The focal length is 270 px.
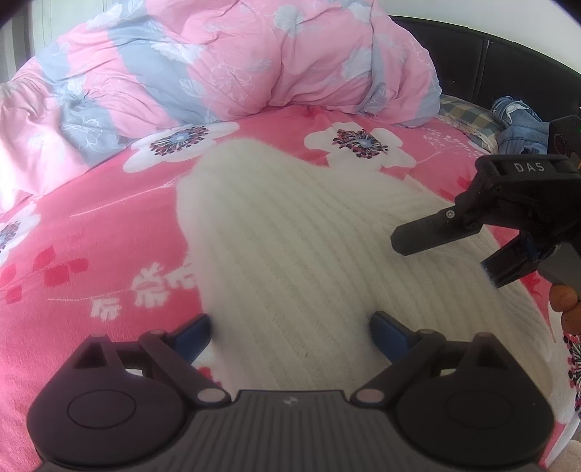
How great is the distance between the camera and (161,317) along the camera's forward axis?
0.230m

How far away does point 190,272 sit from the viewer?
0.272 meters

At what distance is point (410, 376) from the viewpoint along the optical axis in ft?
0.218

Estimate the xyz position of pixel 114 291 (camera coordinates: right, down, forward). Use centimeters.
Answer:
(-19.6, 4.4, 25.2)

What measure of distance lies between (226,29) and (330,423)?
689 millimetres

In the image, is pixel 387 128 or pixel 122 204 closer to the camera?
pixel 122 204

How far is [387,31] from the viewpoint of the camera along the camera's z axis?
1.708ft

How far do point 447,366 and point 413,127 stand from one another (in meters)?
0.711

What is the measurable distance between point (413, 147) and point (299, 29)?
39.0 cm

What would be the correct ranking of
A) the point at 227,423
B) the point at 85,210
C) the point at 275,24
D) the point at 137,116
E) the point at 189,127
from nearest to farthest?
the point at 227,423, the point at 85,210, the point at 275,24, the point at 137,116, the point at 189,127

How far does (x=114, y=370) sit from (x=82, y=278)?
0.290 m

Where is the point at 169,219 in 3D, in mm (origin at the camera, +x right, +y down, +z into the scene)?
(-164, -44, 340)

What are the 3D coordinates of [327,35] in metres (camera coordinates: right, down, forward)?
(0.091, -0.527, 0.498)

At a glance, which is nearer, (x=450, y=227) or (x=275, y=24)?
(x=450, y=227)

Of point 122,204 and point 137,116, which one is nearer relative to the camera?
point 122,204

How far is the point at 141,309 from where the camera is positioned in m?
0.236

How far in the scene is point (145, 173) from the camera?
438mm

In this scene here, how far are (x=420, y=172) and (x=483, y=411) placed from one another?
1.521 ft

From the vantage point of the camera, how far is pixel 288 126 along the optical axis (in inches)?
21.87

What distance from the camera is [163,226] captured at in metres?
0.330

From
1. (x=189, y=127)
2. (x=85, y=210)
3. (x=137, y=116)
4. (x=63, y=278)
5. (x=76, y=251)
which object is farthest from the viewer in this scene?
(x=189, y=127)

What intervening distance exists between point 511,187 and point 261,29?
59.5cm

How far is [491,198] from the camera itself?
0.113 meters
